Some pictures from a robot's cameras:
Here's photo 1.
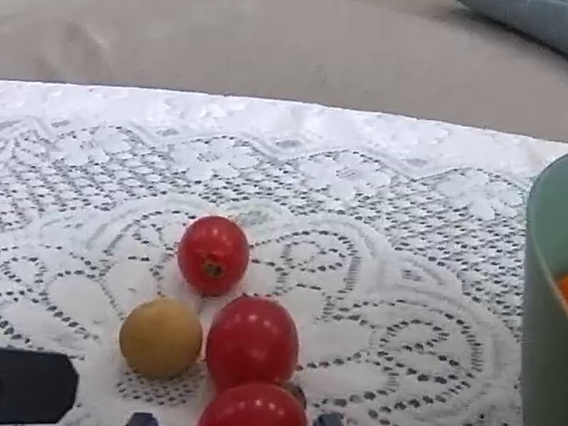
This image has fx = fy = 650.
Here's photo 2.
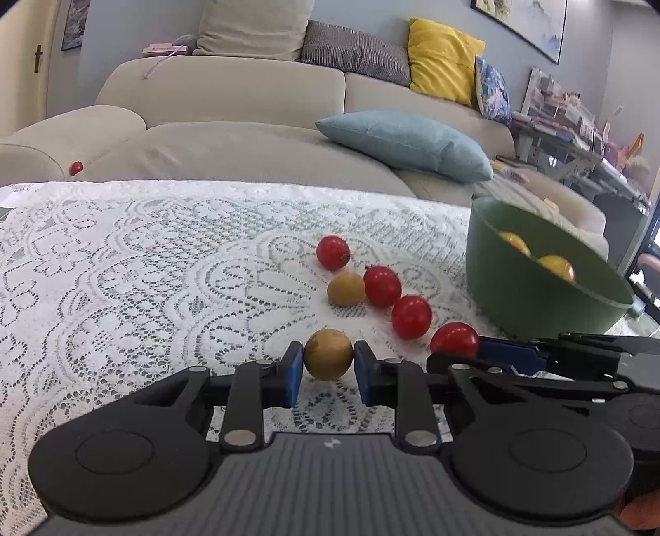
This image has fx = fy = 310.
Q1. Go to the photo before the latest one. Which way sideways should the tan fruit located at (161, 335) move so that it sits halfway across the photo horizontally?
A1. right

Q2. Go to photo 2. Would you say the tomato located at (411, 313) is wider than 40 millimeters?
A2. no

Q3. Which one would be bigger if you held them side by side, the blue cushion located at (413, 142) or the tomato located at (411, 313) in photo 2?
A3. the blue cushion

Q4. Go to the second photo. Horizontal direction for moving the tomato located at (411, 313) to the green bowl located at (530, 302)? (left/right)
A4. right

